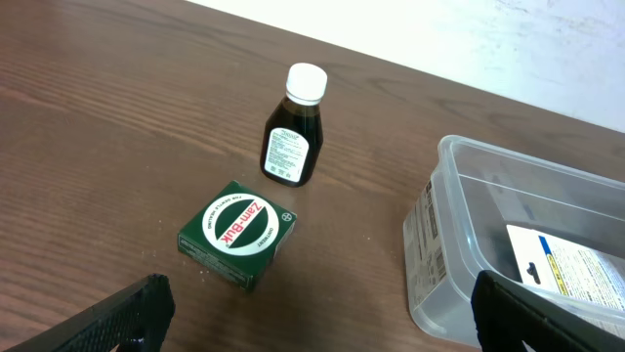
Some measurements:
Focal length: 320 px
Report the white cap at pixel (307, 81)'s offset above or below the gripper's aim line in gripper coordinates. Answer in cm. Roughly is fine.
It's 3 cm up in the gripper's frame.
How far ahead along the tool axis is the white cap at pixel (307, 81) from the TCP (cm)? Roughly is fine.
Still 18 cm.
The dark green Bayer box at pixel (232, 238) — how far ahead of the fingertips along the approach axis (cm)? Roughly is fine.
Approximately 12 cm.
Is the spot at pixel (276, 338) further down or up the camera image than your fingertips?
The spot at pixel (276, 338) is further down in the camera image.
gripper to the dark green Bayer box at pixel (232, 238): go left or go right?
I'm going with left.
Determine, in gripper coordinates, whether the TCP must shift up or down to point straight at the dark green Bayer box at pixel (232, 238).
Shift down.
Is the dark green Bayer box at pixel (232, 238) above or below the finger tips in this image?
The dark green Bayer box at pixel (232, 238) appears above the finger tips in the image.
